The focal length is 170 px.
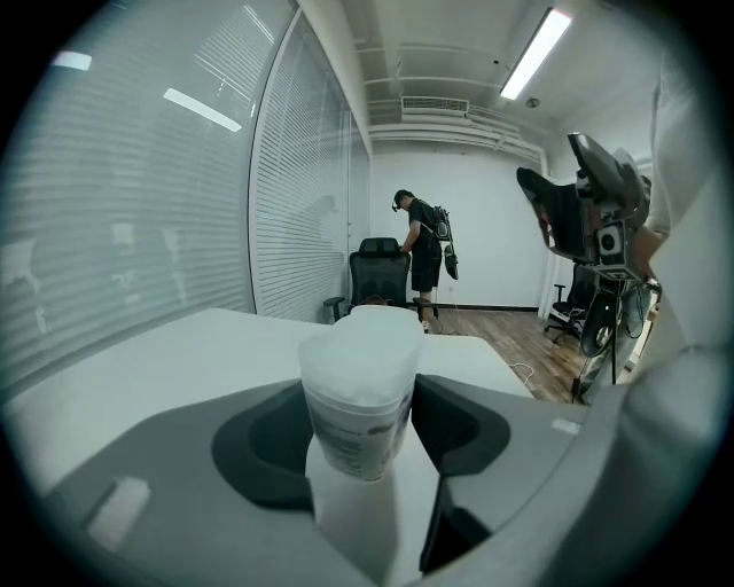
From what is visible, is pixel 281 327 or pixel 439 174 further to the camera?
pixel 439 174

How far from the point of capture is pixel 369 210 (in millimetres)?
2440

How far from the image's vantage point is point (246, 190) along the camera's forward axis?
0.433 meters

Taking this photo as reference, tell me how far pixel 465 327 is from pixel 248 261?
236.4 cm

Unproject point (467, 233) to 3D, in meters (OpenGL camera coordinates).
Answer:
(1.567, 0.932, -2.403)

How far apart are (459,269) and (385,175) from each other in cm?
187.6

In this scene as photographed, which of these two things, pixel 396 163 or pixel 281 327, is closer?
pixel 281 327

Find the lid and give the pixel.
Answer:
(372, 331)

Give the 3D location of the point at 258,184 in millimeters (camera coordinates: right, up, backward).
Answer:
(-368, 372, -477)

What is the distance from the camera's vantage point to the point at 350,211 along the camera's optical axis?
1501mm

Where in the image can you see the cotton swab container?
(359, 391)

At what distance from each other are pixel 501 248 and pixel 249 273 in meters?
3.234

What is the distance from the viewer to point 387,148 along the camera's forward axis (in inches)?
91.06

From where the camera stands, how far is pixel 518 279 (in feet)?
7.829

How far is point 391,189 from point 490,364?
110.37 inches

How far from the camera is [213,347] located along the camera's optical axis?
0.199 m

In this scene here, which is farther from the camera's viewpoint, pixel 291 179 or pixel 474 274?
pixel 474 274

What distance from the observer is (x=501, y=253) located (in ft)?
7.765

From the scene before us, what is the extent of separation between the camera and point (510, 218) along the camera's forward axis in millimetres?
2209
